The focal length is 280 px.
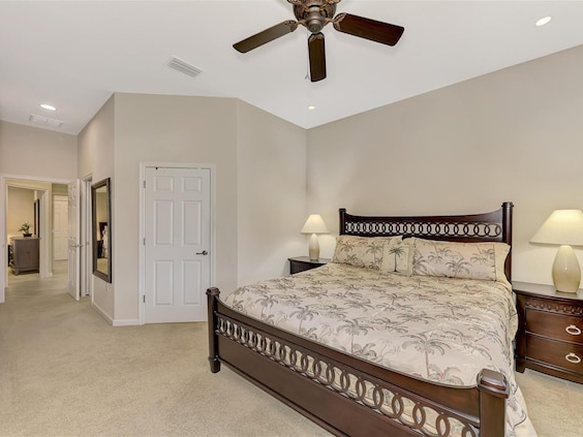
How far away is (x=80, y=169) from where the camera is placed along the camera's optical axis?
5506 millimetres

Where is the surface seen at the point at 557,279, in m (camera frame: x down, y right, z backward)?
(0.57, 2.48, -2.53)

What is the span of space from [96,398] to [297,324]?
5.78ft

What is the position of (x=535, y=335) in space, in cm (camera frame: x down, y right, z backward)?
(107, 225, -251)

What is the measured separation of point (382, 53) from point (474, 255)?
90.0 inches

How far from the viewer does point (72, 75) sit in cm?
350

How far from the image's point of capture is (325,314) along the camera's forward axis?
1932 millimetres

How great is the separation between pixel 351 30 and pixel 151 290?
385cm

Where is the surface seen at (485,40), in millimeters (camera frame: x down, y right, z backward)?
(-1688, 1846, -2615)

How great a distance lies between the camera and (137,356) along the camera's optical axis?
3010 mm

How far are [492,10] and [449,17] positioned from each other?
324 millimetres

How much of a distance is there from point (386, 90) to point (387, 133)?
0.65 meters

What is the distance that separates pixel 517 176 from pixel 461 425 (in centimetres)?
284

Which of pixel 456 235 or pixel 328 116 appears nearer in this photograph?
pixel 456 235

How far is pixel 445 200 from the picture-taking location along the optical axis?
11.7 ft

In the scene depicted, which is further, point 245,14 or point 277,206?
point 277,206

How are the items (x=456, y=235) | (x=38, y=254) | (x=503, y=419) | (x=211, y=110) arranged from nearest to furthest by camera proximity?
1. (x=503, y=419)
2. (x=456, y=235)
3. (x=211, y=110)
4. (x=38, y=254)

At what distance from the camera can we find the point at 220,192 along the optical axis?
13.3ft

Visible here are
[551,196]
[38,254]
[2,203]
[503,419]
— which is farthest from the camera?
[38,254]

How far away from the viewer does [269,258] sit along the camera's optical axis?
4530 mm

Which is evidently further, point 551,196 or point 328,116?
point 328,116

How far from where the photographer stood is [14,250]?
24.3 ft

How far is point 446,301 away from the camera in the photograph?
2.15 metres
